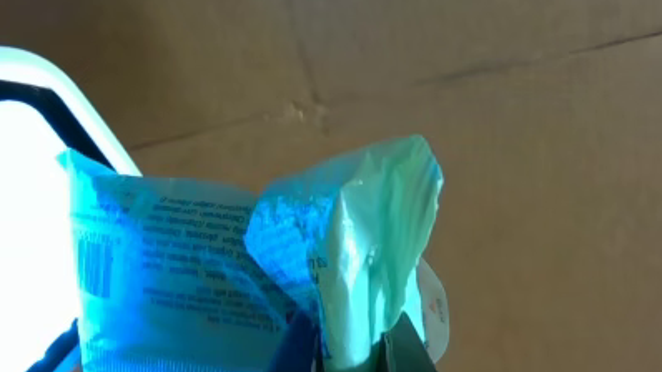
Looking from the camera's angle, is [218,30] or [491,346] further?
[491,346]

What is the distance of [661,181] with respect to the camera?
0.21 m

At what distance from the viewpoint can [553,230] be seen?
0.809ft

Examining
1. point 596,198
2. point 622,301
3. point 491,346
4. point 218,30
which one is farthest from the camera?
point 491,346

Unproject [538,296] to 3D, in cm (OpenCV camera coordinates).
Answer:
(10.8, 5.7, 28.3)

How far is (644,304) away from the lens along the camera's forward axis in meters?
0.27

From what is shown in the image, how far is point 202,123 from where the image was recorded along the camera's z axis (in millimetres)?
242

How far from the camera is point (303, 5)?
0.19 meters

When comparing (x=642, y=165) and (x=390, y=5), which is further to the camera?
(x=642, y=165)

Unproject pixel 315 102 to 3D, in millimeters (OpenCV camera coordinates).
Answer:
(-6, -35, 222)

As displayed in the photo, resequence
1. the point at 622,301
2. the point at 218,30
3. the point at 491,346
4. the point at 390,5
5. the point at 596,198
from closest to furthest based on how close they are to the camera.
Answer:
the point at 390,5 → the point at 218,30 → the point at 596,198 → the point at 622,301 → the point at 491,346

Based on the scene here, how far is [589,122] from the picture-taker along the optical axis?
0.20 metres

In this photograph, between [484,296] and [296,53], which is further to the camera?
[484,296]

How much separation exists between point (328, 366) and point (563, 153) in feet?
0.56

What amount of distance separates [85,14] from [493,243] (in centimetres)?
20.6

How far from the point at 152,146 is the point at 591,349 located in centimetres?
26.2

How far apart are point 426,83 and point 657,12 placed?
81 millimetres

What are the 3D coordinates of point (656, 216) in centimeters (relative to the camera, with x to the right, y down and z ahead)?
(14.1, 1.3, 22.8)

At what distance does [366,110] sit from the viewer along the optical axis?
8.65 inches

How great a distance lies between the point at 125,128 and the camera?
25.3 centimetres

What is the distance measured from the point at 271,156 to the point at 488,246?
11.3cm

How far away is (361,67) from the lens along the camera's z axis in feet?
0.68

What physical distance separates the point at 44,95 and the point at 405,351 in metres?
0.11
